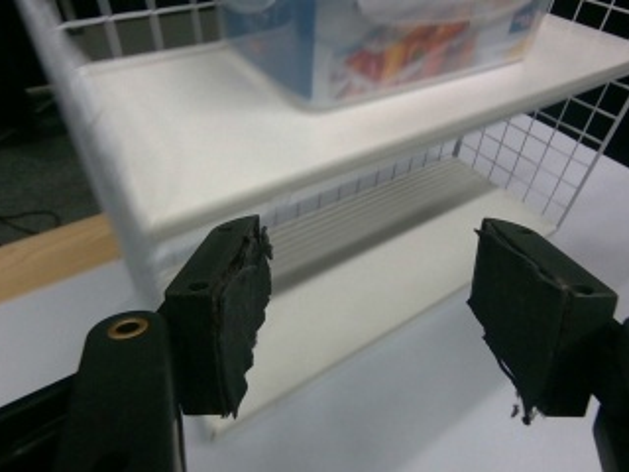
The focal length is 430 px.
I need the actual distance from the spot at (323, 351) to the spot at (492, 154), not the on-screen one. (in centimeters)
38.1
How far is the spot at (492, 154) from me, looking through this camera? (in centimeters)
56.2
what is distance of the spot at (38, 132) to the camera
(in centimeters)
172.5
distance camera the spot at (433, 343)
(in centimeters)
35.5
Note to self: check how much farther the spot at (323, 351) is from the camera than the spot at (492, 120). (in centimeters)
9.4
What distance is the spot at (553, 205) from the camera at? (in centimeters)
49.1
Say the depth of the spot at (514, 404). (in centimeters)
31.9
